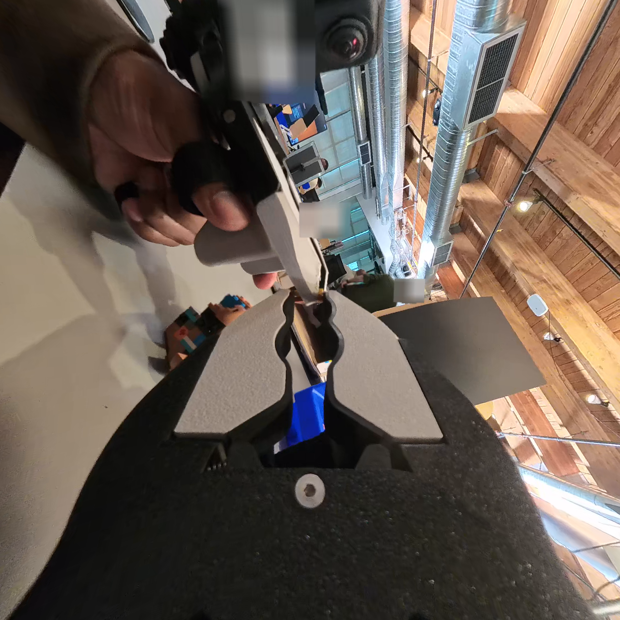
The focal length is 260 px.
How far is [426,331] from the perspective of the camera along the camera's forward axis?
28.68 inches

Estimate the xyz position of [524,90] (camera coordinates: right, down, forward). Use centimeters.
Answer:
(228.3, -233.1, 276.3)

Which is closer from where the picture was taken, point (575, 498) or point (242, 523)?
point (242, 523)

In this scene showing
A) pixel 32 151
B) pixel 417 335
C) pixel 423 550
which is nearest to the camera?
pixel 423 550

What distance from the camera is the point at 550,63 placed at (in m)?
2.430

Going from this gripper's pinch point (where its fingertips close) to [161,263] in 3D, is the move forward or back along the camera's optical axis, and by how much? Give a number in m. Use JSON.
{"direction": "forward", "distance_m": 0.068}

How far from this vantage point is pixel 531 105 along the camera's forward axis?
270.1 cm

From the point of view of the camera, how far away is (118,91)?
12.9 centimetres

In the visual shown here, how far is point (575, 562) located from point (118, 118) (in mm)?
7375

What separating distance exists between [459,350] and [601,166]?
2.948m

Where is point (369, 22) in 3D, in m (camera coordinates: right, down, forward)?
(0.031, -0.151, 0.136)

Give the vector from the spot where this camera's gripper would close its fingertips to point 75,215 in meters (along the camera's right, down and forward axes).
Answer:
(-0.138, -0.047, 0.009)

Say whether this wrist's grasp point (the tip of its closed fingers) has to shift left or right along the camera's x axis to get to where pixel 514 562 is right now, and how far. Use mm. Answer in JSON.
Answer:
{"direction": "right", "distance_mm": 34}

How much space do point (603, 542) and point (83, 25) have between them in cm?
541.9

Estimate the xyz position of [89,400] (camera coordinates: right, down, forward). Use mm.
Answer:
(-106, 44, 125)

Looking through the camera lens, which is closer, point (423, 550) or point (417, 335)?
point (423, 550)

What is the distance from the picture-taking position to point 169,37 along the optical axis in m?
0.147

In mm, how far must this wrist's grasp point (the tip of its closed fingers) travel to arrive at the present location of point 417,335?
655

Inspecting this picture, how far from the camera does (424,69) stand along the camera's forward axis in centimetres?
420.9

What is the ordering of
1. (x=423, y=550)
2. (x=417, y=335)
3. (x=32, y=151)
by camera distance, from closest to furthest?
(x=423, y=550), (x=32, y=151), (x=417, y=335)

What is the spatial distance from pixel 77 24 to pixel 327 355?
27.31 inches

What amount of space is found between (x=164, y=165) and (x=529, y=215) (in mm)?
4405

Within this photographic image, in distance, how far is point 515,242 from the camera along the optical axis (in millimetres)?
3446

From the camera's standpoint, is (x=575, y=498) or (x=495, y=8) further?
(x=575, y=498)

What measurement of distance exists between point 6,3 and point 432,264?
540.2 centimetres

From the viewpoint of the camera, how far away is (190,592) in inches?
1.51

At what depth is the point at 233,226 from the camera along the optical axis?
5.03 inches
